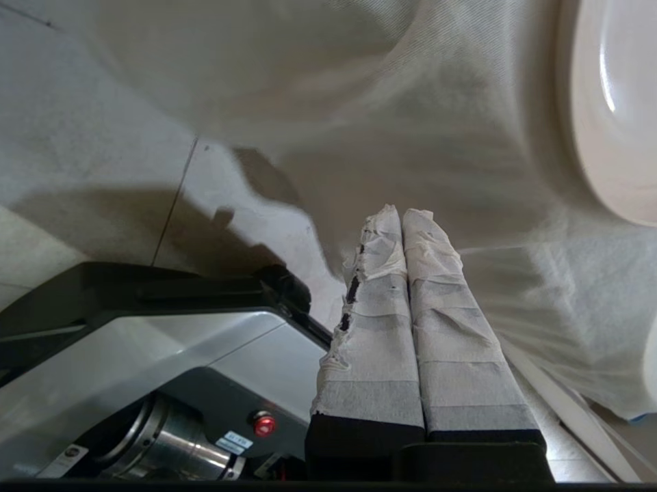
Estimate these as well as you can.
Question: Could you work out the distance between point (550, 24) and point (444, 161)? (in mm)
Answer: 75 mm

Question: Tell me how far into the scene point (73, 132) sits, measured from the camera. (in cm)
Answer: 56.4 cm

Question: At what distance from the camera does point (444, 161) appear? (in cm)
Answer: 21.5 cm

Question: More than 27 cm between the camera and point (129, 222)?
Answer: yes

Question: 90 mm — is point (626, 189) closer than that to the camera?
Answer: no

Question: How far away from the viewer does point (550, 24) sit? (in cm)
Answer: 15.5 cm

